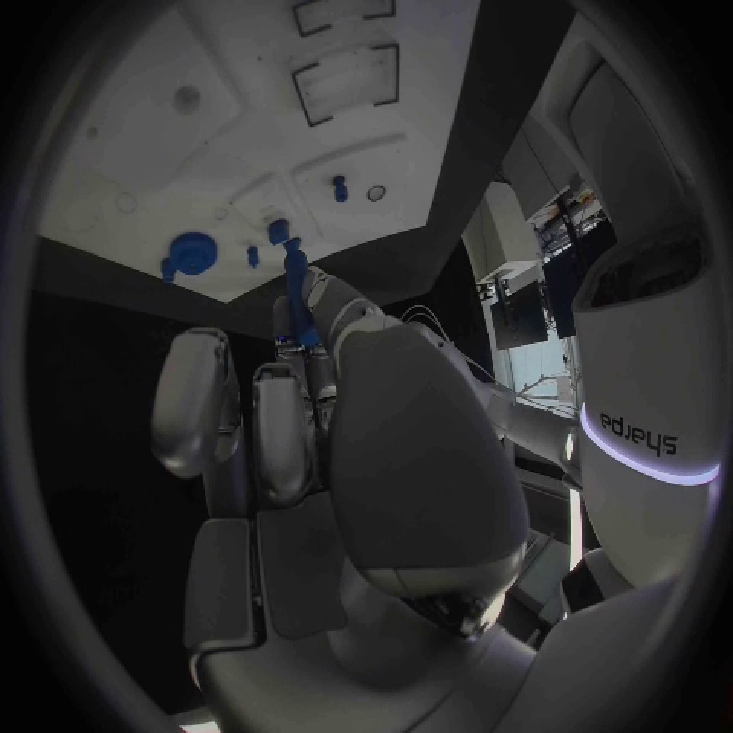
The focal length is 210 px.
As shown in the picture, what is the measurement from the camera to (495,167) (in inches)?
7.42

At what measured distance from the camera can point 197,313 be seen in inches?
12.65

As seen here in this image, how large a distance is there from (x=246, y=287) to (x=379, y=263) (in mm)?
256

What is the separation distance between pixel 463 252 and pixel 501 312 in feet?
1.955

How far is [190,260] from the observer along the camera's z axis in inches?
6.93

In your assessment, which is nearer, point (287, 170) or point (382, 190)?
point (287, 170)

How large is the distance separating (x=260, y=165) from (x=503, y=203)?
66.82 inches

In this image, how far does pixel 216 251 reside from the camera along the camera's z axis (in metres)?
0.198

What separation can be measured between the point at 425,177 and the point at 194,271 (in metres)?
0.292

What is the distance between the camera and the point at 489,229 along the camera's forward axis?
3.919ft

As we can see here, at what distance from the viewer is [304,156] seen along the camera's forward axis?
14.3 centimetres

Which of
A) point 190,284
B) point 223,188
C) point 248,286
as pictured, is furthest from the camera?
point 248,286

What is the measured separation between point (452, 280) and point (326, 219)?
132.1 cm

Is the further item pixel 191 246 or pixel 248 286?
pixel 248 286

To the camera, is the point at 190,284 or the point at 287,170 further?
the point at 190,284

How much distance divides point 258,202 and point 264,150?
0.171 feet

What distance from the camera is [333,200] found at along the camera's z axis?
201 mm

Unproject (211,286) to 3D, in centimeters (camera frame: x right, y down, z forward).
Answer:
(-23.7, -10.0, 26.6)

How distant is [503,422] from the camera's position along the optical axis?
453 mm

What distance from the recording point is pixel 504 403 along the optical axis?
0.462m

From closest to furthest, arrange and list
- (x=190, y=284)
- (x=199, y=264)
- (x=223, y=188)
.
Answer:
(x=223, y=188) < (x=199, y=264) < (x=190, y=284)

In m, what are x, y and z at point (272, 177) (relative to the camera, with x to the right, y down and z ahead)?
(-0.082, -0.139, 0.150)

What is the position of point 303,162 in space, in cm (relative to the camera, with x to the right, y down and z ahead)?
(-5.3, -14.8, 14.9)
